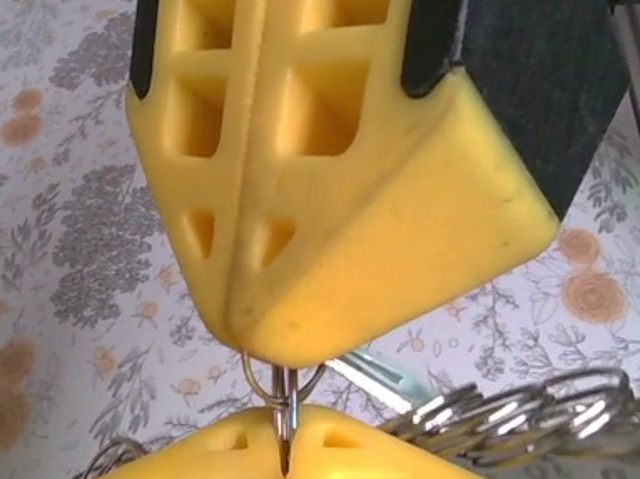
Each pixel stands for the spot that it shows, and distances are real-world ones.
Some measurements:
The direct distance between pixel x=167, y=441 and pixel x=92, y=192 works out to 22.7 centimetres.
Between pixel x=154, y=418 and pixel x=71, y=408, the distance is 5.8 centimetres.
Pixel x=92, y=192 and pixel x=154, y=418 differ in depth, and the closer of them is pixel x=154, y=418.
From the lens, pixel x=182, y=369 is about 43.2 centimetres away.
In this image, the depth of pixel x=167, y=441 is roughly 40.5 centimetres.
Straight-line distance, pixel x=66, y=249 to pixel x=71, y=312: 6.0 centimetres.
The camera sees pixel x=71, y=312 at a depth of 46.3 centimetres.
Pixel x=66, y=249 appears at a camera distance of 49.7 centimetres.
